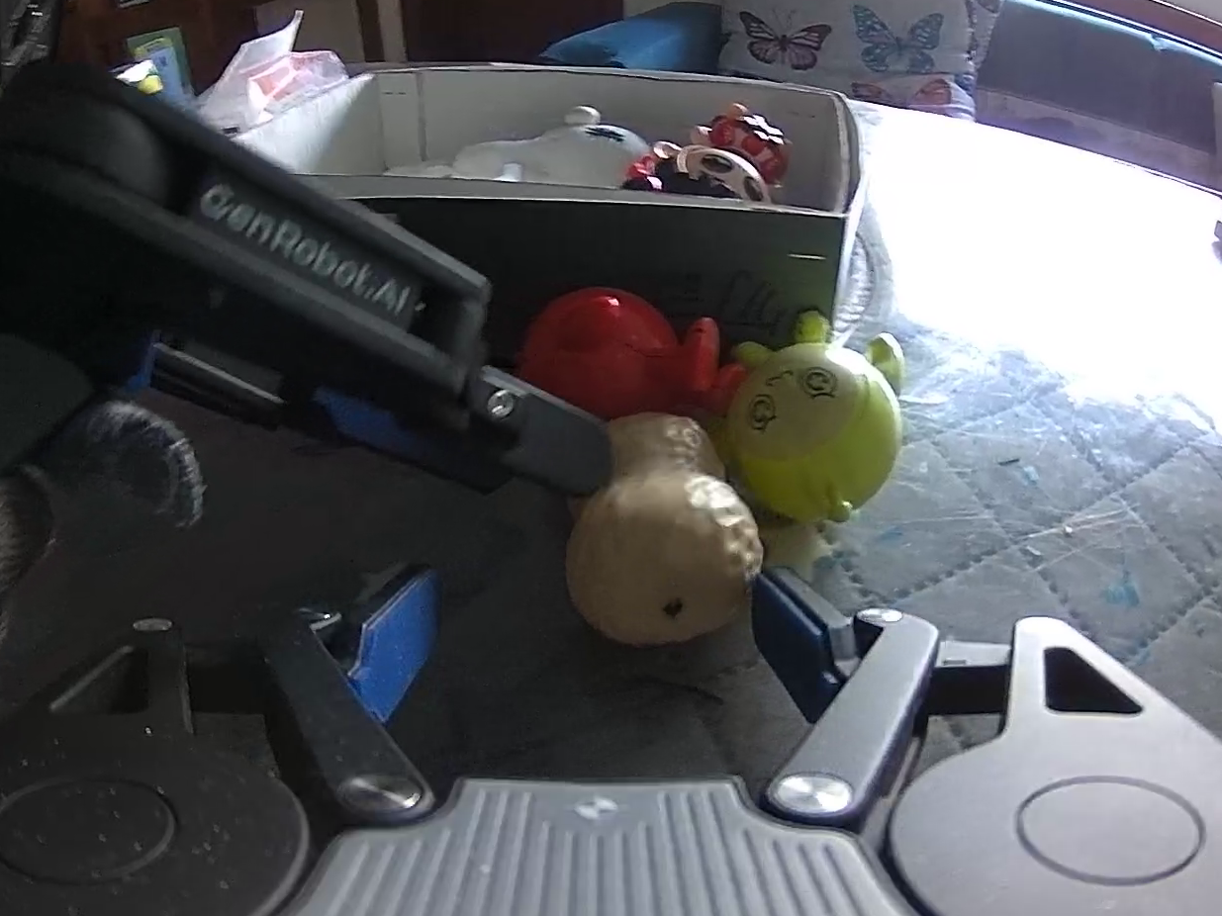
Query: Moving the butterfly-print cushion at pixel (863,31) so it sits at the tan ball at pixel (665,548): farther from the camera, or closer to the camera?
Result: Closer
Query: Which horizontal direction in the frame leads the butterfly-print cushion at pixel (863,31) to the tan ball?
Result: Left
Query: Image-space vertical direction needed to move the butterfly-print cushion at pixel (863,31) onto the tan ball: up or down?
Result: Down
